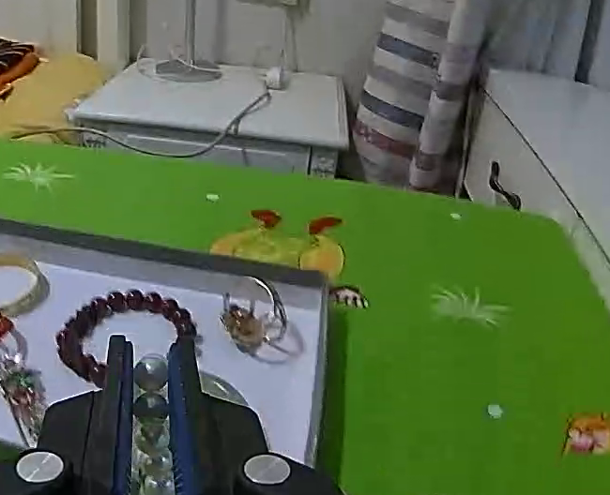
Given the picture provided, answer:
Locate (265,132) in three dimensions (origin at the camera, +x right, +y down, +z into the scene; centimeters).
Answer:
(-6.9, -20.7, 103.6)

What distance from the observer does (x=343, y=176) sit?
1161 mm

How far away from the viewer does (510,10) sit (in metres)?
0.788

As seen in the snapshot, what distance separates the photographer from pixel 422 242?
18.77 inches

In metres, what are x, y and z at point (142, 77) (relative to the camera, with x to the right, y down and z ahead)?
(-0.354, -0.383, 1.220)

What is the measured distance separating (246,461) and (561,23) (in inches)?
36.59

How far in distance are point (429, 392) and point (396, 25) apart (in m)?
0.861

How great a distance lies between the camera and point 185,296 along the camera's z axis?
0.368 meters

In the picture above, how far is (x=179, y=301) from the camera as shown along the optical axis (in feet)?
1.191

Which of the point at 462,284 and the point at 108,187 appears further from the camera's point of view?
the point at 108,187

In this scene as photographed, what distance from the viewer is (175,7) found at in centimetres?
130.1

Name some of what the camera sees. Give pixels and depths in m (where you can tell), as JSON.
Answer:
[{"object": "dark red bead bracelet", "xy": [126, 322]}, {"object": "grey jewelry tray", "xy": [304, 393]}, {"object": "gold bangle", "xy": [4, 285]}, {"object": "ring", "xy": [252, 322]}, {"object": "nightstand", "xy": [215, 112], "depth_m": 1.084}]

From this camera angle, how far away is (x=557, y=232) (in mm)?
534

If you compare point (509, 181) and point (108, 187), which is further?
point (509, 181)

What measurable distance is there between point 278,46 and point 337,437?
3.949 feet

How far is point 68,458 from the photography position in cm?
7.9

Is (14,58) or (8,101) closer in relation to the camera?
(8,101)
